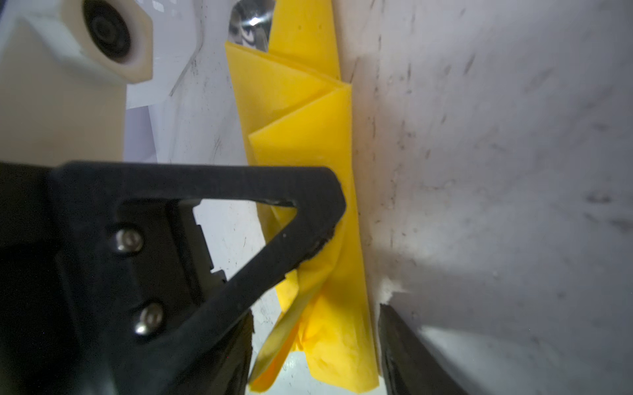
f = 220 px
How far away does the surface at [408, 71] sit from the point where this was shot (centimetres)? Return JSON.
=> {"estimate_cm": 7.4}
How far back from the lens is the surface at [434, 237] (centimetres)? Return JSON.
=> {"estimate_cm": 7.7}
Is the surface at [163, 211] nearer than 3.4 cm to the camera or not? Return JSON.
=> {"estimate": false}
In this image, which is closer: the surface at [447, 235] or the surface at [148, 72]? Return JSON.
=> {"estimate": "surface at [447, 235]"}
How far does the camera sit from the surface at [119, 98] (centimetres)? Return JSON.
=> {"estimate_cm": 9.8}
